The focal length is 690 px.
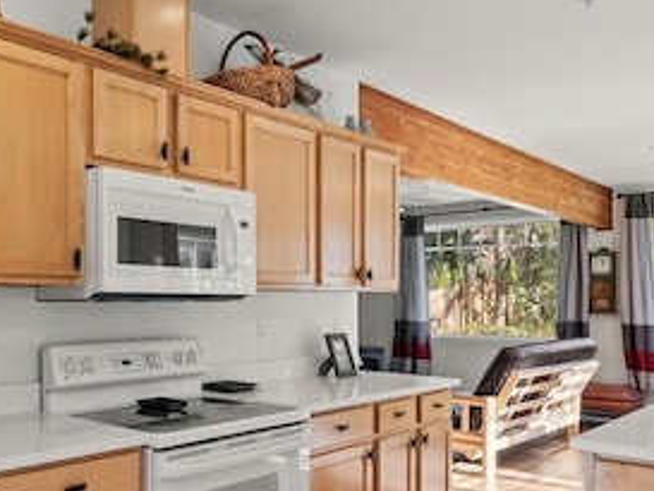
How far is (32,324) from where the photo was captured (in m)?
2.36

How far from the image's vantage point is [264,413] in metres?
2.43

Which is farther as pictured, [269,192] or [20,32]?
[269,192]

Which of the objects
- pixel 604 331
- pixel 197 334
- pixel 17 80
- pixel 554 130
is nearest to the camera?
pixel 17 80

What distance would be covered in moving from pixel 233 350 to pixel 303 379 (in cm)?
50

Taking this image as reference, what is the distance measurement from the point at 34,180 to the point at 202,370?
1187 mm

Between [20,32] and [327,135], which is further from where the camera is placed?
[327,135]

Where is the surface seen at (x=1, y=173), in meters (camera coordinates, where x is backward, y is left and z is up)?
(-2.01, 1.00, 0.22)

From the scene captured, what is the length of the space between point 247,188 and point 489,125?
2.77 metres

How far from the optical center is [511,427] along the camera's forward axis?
17.8ft

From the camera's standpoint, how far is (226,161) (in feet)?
9.36

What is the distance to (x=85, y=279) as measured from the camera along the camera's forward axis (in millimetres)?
2220

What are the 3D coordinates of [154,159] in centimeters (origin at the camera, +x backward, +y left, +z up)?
(-250, 64, 31)

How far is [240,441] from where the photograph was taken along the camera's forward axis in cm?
225

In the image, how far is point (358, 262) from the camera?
3.62 meters

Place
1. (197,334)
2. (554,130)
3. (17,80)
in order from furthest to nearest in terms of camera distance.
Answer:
1. (554,130)
2. (197,334)
3. (17,80)

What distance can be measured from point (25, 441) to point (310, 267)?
5.55 ft

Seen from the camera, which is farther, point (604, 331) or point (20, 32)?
point (604, 331)

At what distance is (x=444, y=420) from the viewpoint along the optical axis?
11.6ft

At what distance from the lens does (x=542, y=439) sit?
6.64 metres

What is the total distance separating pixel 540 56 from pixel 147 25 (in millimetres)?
2153

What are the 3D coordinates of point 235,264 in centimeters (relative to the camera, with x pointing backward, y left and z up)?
(-275, 38, -8)

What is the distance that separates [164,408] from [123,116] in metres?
1.05
